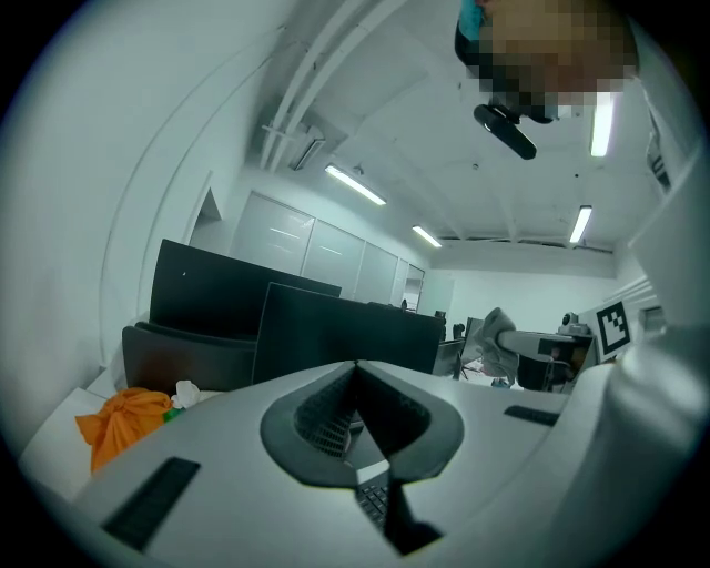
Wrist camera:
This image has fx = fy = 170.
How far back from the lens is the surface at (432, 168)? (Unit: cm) About 249.4 centimetres.
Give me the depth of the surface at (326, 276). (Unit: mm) About 3119 millimetres.
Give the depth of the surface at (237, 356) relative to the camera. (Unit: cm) About 33.8 centimetres.
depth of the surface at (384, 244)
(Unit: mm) About 3943 millimetres.
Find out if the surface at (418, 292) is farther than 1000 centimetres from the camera No.
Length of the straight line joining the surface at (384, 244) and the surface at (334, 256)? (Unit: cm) About 140.5 centimetres.
